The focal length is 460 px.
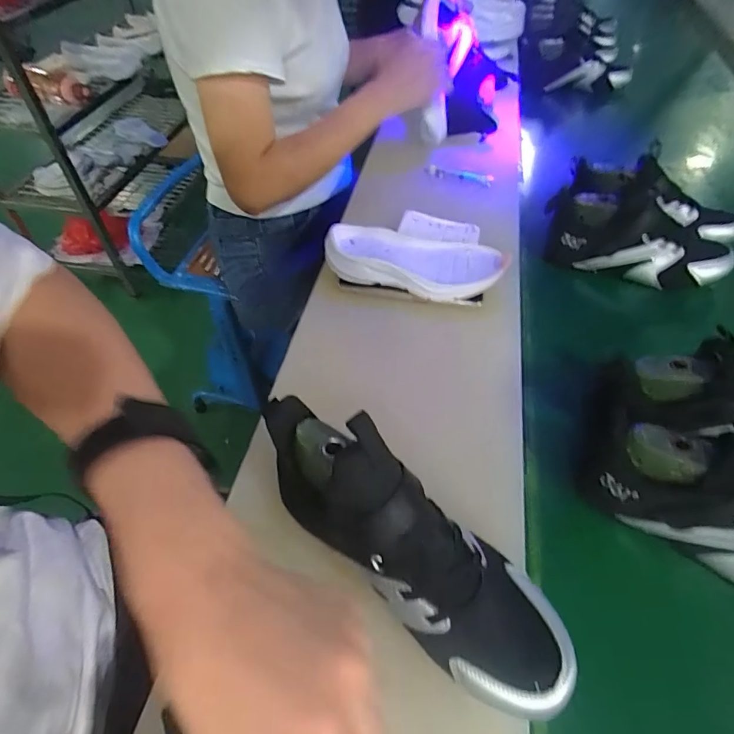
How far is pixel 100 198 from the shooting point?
140.4 centimetres

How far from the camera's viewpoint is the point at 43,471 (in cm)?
37.9

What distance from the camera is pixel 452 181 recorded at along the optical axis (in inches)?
26.86

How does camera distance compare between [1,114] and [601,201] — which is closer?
[601,201]

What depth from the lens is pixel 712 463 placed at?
348 millimetres

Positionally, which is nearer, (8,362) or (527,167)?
(8,362)

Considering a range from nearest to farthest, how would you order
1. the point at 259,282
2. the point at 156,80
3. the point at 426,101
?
the point at 426,101 → the point at 259,282 → the point at 156,80

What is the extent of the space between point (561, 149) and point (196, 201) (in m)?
1.30

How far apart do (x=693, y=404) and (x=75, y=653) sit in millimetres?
544

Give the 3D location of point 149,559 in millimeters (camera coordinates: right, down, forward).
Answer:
(-93, 82, 197)

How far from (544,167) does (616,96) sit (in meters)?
0.19

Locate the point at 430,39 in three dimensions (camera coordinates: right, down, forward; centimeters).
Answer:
(8.4, -43.6, 61.4)

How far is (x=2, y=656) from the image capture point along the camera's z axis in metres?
0.29

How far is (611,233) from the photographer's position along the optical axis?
589 mm

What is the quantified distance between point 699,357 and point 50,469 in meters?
0.57

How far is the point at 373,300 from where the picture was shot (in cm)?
52.6

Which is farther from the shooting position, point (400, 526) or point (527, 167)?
point (527, 167)

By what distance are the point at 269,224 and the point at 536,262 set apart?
44.0cm

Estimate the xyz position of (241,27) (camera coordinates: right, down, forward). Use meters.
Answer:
(-0.169, -0.456, 0.620)

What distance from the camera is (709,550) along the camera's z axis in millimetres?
375

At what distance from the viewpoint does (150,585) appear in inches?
7.60

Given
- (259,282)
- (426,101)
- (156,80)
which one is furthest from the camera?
(156,80)

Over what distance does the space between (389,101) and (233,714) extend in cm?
68.3
